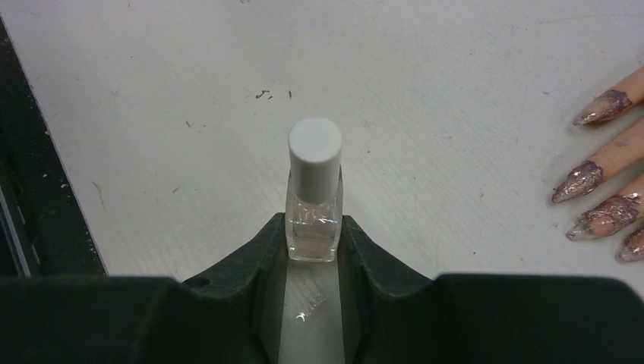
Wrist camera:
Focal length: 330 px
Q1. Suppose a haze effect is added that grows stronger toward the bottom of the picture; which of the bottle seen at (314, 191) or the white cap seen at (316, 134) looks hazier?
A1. the bottle

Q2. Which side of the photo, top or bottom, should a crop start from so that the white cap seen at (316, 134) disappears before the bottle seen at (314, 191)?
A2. top

